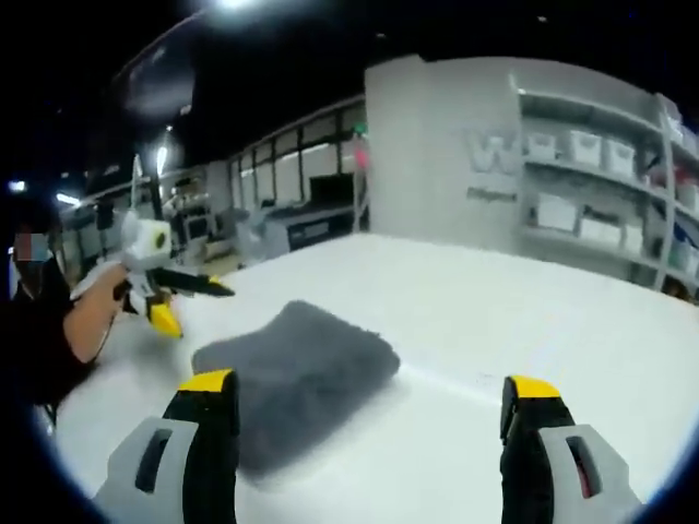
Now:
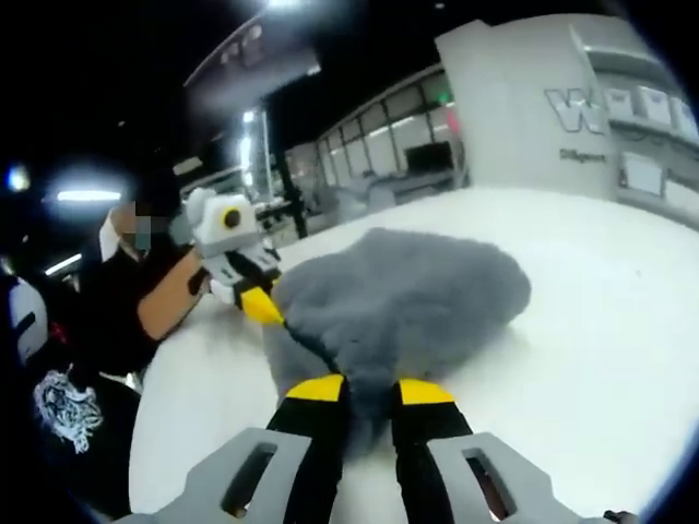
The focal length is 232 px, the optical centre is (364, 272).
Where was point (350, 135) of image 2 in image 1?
[261, 158]
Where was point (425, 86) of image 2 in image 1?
[343, 116]
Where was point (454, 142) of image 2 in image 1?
[359, 176]
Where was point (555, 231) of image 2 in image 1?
[421, 318]
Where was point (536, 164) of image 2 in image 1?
[441, 202]
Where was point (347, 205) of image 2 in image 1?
[244, 235]
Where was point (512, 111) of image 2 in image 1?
[424, 149]
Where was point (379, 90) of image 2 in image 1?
[299, 114]
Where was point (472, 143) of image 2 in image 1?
[376, 178]
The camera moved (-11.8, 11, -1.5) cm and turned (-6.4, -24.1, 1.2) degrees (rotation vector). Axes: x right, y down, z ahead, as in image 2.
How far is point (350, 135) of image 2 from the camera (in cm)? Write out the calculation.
Match in image 1: (261, 158)
Lens distortion: too large to triangulate
Depth by eye ≈ 459.8 cm
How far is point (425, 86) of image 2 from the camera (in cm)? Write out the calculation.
Match in image 1: (343, 116)
Lens distortion: too large to triangulate
Depth by eye ≈ 276.1 cm
